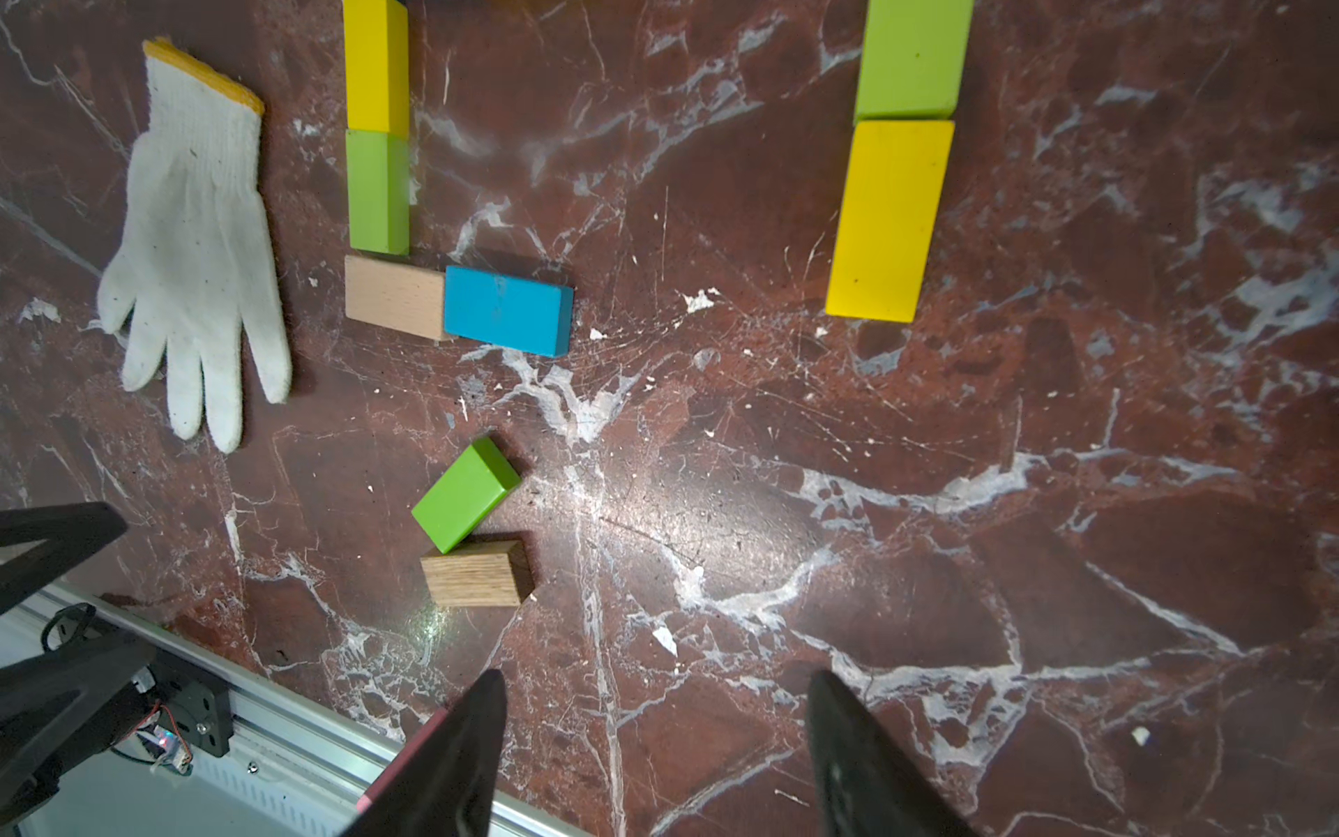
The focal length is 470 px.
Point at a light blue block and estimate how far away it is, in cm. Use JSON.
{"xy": [509, 312], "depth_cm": 21.4}
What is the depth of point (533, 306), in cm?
21.0
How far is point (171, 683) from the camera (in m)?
0.38
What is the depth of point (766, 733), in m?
0.24
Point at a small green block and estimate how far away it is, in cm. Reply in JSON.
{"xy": [374, 152], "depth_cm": 21.8}
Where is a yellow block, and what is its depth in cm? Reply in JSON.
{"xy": [899, 152], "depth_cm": 15.7}
